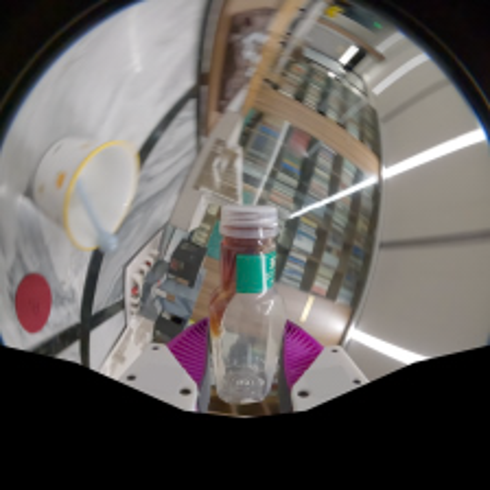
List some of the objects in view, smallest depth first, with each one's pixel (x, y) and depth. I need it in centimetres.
light blue spoon: [106, 241]; 13.9 cm
bookshelf: [265, 141]; 235.2 cm
bookshelf: [270, 101]; 238.5 cm
bookshelf: [324, 252]; 244.8 cm

